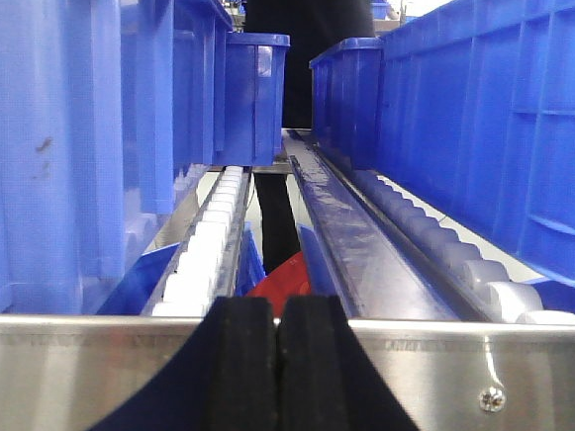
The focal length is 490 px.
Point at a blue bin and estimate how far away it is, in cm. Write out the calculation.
Pixel: (348, 89)
Edge pixels: (345, 154), (347, 39)
Size in the image = sqrt((347 - 345)^2 + (154 - 39)^2) = 115 px
Physical size ≈ 15.0 cm
Distance = focal length * physical size / size in the image = 490 * 15.0 / 115 = 63.9 cm
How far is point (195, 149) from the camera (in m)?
0.488
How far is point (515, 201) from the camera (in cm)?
28.6
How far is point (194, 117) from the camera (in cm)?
47.5
